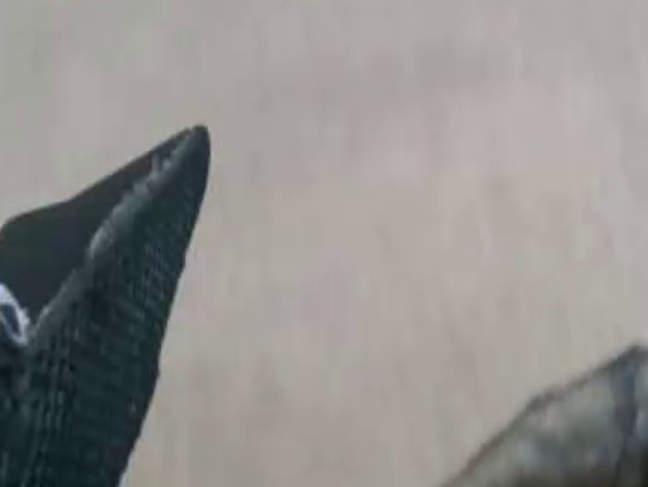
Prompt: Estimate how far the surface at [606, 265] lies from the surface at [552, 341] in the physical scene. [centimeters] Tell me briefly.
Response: The distance from the surface at [552, 341] to the surface at [606, 265] is 8.1 cm.

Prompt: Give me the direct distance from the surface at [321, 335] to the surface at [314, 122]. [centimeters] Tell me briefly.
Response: The straight-line distance between the surface at [321, 335] and the surface at [314, 122] is 22.6 cm.

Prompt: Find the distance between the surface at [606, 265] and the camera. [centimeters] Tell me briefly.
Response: From the lens, the surface at [606, 265] is about 60.8 cm away.

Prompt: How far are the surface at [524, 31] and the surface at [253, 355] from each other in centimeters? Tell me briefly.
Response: Straight-line distance, the surface at [524, 31] to the surface at [253, 355]: 43.5 cm.

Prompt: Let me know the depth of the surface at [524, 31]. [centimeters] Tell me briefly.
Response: The surface at [524, 31] lies at roughly 82.7 cm from the camera.

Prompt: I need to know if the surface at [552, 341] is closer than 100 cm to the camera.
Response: Yes.

